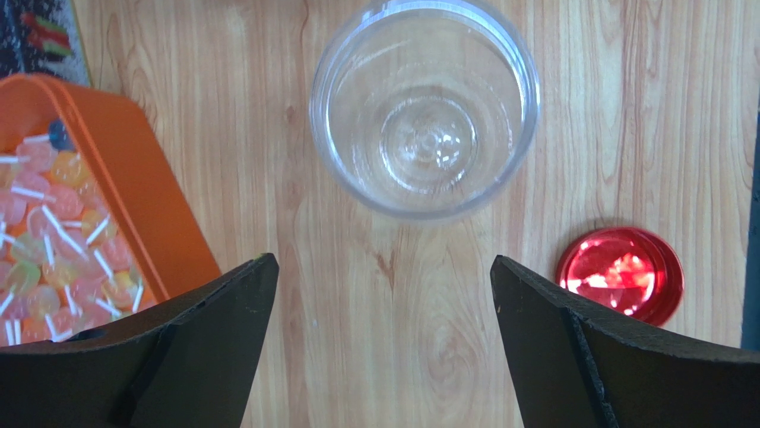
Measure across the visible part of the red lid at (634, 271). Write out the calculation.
Real size ~ 6.4 cm
Edges: (571, 244), (682, 292)
Size in pixels = sqrt((682 - 571)**2 + (292 - 244)**2) = 121 px
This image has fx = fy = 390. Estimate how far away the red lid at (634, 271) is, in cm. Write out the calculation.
Distance = focal length * real size / size in pixels = 390 * 6.4 / 121 = 20.6 cm
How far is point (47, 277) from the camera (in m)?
0.261
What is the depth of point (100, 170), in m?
0.201
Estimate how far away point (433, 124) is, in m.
0.227
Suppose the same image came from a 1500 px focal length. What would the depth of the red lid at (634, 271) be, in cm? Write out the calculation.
Distance = focal length * real size / size in pixels = 1500 * 6.4 / 121 = 79.3 cm
